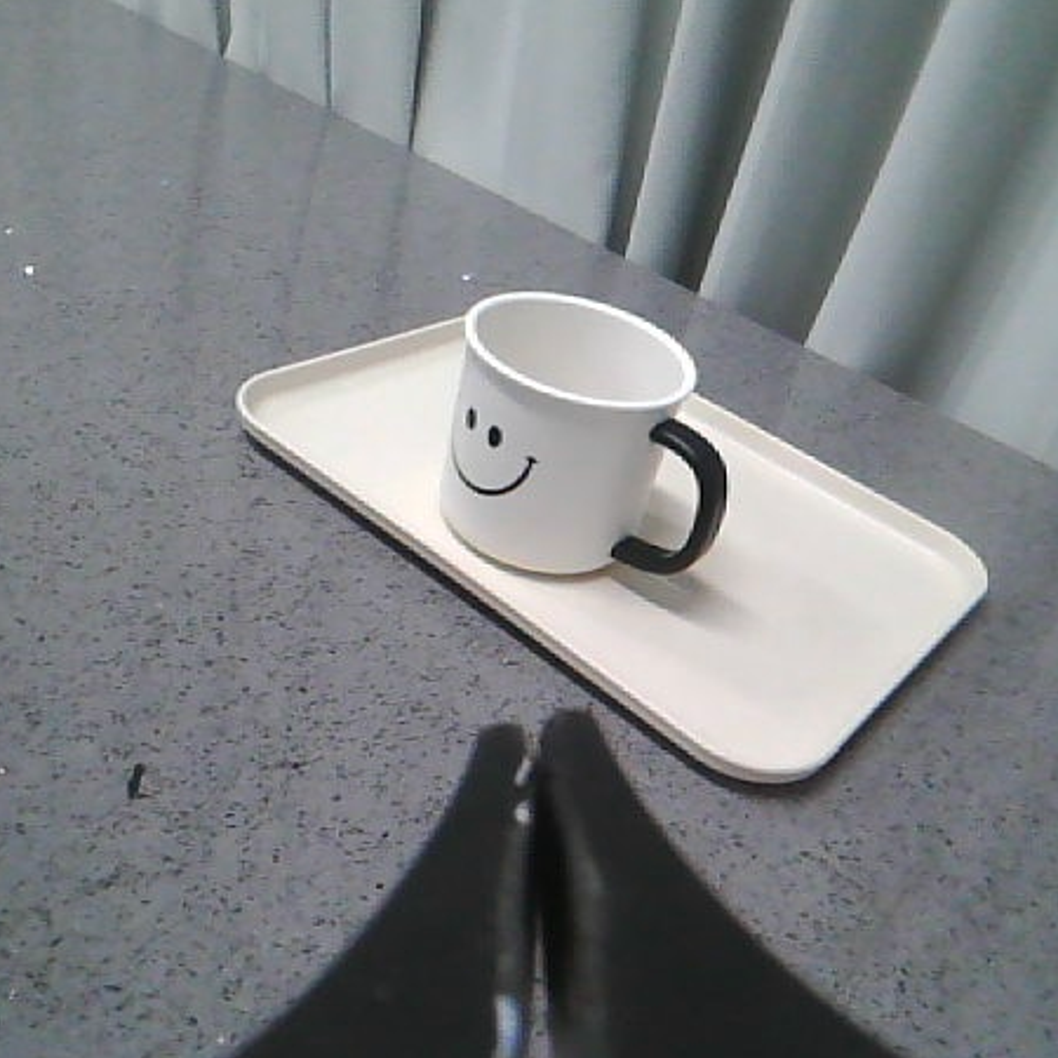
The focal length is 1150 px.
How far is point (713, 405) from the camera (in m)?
0.607
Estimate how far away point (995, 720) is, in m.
0.459
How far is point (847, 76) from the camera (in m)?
0.700
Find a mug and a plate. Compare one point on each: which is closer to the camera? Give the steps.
Mug: at (560, 433), depth ≈ 42.7 cm
Plate: at (842, 610), depth ≈ 49.7 cm
Comparison: 42.7 < 49.7
Answer: mug
